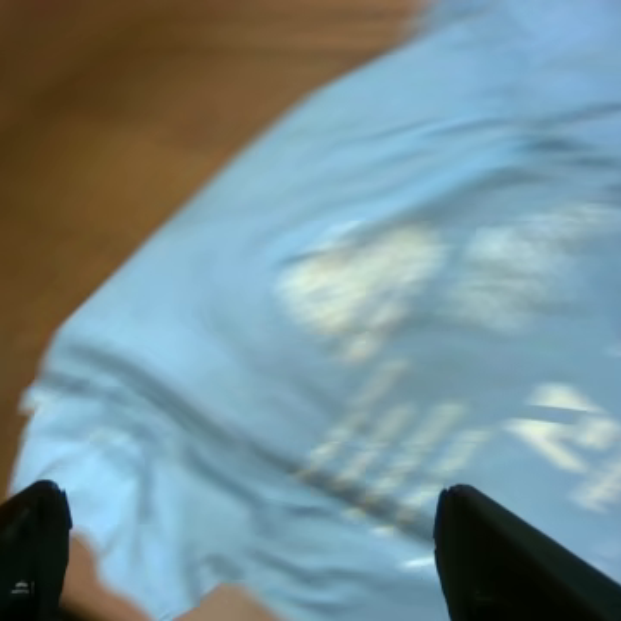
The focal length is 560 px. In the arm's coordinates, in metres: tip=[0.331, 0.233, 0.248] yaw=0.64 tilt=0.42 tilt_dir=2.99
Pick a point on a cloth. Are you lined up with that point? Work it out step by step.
Cloth: pixel (471, 292)
Going straight down, the gripper lands at: (381, 312)
Error right in the image ≈ 0.050 m
Error up in the image ≈ 0.014 m
Image right, in the arm's axes = (cos(yaw), sin(yaw)) = (cos(0.64), sin(0.64)) = (0.802, 0.597)
Image up, in the arm's axes = (-sin(yaw), cos(yaw)) = (-0.597, 0.802)
Move = error right * image right + error up * image up = 0.050 * (0.802, 0.597) + 0.014 * (-0.597, 0.802) = (0.032, 0.041) m
Target = tip + move = (0.331, 0.233) + (0.032, 0.041) = (0.363, 0.274) m
Distance to move = sqrt(0.032^2 + 0.041^2) = 0.052 m
Lined up (within 0.02 m)? 0.052 >= 0.02, so no
